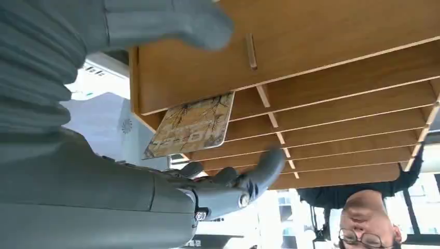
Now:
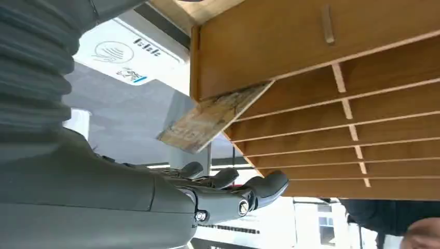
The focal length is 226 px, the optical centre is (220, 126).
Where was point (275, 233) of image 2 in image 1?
[239, 218]
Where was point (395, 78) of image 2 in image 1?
[305, 96]
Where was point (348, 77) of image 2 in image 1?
[271, 94]
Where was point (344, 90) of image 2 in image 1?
[268, 105]
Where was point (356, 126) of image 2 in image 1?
[282, 133]
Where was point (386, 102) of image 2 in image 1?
[303, 113]
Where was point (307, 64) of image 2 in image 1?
[235, 86]
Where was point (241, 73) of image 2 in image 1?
[180, 91]
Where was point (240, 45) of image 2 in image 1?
[178, 64]
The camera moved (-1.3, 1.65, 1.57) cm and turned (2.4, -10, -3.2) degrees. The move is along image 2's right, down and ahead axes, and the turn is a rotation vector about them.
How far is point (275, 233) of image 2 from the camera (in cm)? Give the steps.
Match in image 1: (239, 218)
Lens distortion: small
With the camera's turn undone = (239, 218) rotated by (-2.4, 10, 3.2) degrees = (275, 234)
Shift in y = 234 − 233 = 1 px, too small to triangulate
Depth by eye ≈ 381.4 cm
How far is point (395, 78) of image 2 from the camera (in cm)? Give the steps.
Match in image 1: (305, 96)
Lens distortion: small
With the camera's turn undone = (305, 96) rotated by (-2.4, 10, 3.2) degrees = (355, 110)
Shift in x = 355 − 395 = -40 px
Pixels from centre = 355 − 220 = 135 px
Depth = (focal length × move right − pixels from centre × move ahead) / shift = (226 × (-1.3) − 135 × 1.57) / (-40) = (-293.8 − 211.95) / (-40) = -505.75 / (-40) = 12.6 cm
